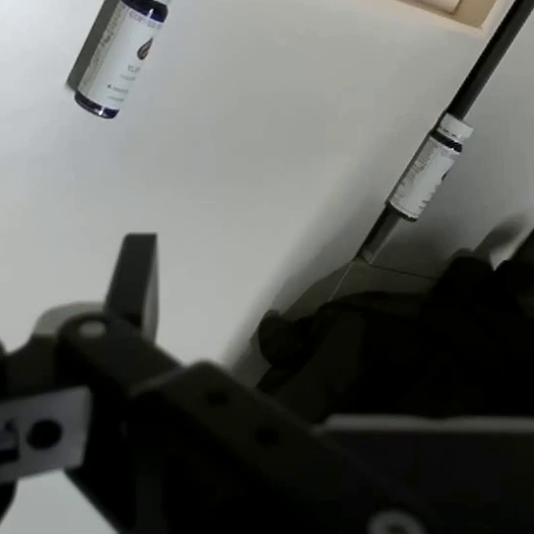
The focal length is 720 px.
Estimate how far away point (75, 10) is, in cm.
35.3
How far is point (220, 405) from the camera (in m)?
0.091
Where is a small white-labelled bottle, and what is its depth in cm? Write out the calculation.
Location: (139, 15)
Edges: (104, 29), (148, 51)
Apparent span = √((148 − 104)² + (51 − 29)²) = 49 px
True span ≈ 2.4 cm
Distance from the camera = focal length × true span ÷ apparent span = 720 × 2.4 ÷ 49 = 35.3 cm
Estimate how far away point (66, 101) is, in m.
0.376
